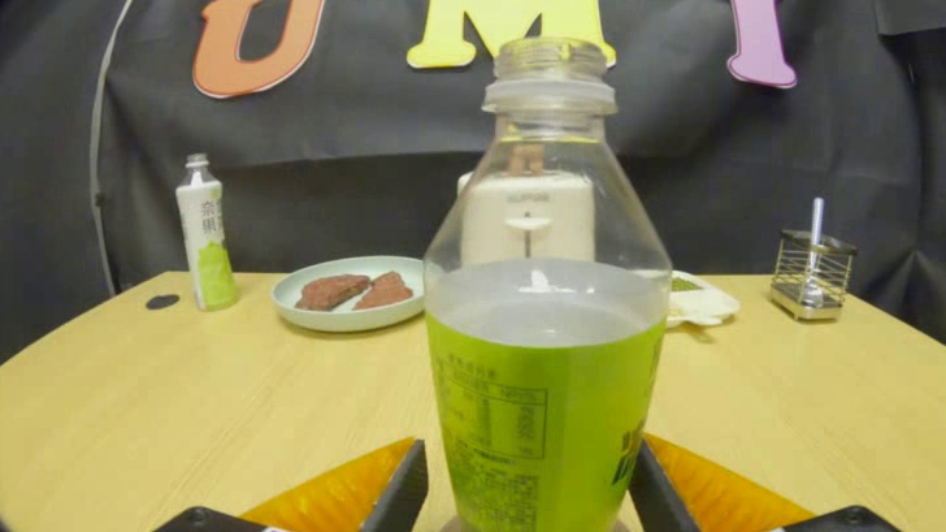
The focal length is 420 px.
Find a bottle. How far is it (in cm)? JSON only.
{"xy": [549, 267], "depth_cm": 9.0}
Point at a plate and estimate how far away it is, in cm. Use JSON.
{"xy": [341, 321], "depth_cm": 35.8}
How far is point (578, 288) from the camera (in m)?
0.090
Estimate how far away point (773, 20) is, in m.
0.524
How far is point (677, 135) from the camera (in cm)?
59.4
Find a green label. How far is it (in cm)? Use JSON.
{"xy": [542, 406], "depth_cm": 9.1}
